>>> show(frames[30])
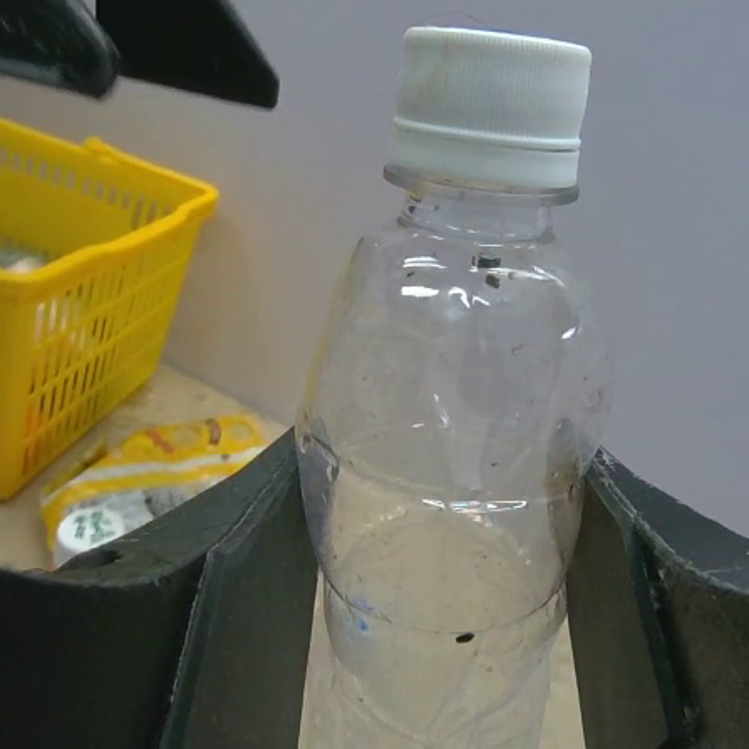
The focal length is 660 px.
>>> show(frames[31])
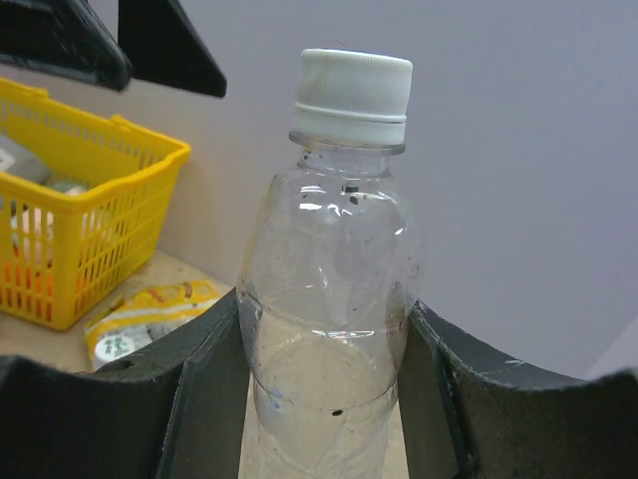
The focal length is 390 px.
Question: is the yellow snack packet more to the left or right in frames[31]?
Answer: left

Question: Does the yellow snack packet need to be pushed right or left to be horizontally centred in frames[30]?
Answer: right

